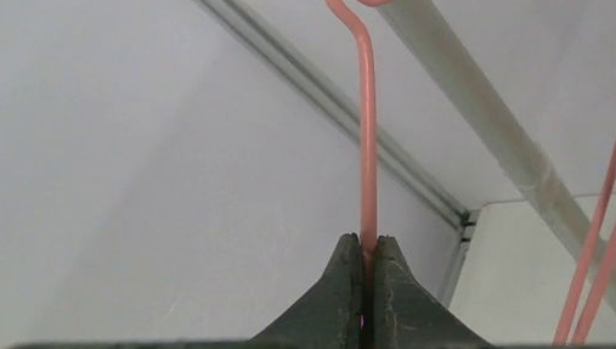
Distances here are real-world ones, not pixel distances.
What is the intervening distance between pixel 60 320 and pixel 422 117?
47.0 cm

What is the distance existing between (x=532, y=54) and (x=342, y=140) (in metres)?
0.310

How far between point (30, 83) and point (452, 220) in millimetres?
612

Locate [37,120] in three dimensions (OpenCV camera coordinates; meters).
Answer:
(-0.259, -0.052, 0.543)

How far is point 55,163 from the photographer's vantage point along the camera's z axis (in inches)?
21.59

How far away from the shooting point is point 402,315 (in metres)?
0.084

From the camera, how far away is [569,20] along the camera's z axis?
0.451 metres

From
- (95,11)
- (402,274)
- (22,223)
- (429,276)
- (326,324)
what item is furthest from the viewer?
(429,276)

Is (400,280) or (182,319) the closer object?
(400,280)

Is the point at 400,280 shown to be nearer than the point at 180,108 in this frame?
Yes

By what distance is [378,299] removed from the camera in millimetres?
93

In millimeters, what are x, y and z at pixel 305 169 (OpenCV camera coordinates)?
(-1, -6, 708)

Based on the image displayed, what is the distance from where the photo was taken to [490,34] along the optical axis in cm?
50.8

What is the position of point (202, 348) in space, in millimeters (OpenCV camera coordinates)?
(-7, 11, 35)

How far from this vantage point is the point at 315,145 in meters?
0.722

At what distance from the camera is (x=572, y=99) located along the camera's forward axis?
527mm

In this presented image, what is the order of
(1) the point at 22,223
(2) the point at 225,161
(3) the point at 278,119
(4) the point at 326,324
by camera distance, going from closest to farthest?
(4) the point at 326,324
(1) the point at 22,223
(2) the point at 225,161
(3) the point at 278,119

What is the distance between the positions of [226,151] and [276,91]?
0.355ft

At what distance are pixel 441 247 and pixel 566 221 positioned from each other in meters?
0.556

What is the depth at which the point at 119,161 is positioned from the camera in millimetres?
582

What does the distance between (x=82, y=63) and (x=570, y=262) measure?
23.91 inches

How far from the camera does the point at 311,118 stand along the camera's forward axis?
722 mm

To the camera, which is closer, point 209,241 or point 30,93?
point 30,93
